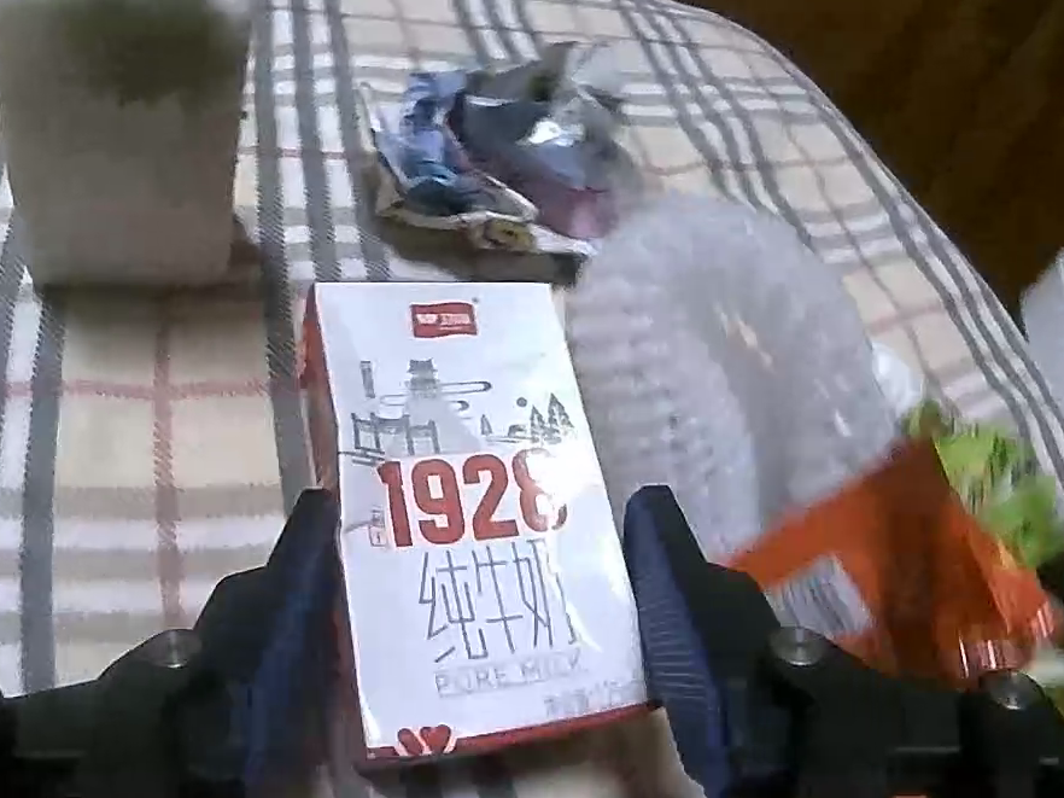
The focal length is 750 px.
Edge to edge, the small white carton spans 4.2 centimetres.
